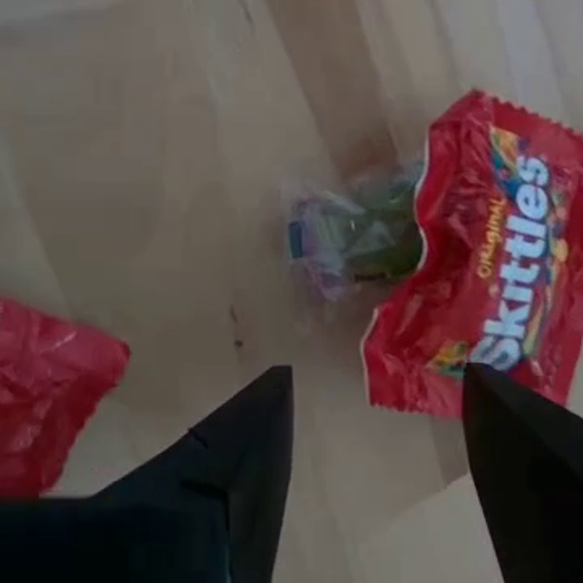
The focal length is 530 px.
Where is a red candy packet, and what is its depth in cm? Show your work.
Position in the image: (502, 258)
Endpoints: (454, 415), (547, 120)
Size in the image = √((547 − 454)² + (415 − 120)²) = 309 px
True size ≈ 7.8 cm
Distance = focal length × true size / size in the image = 530 × 7.8 / 309 = 13.4 cm
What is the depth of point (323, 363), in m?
0.143
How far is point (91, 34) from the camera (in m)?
0.116
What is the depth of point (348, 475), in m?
0.149
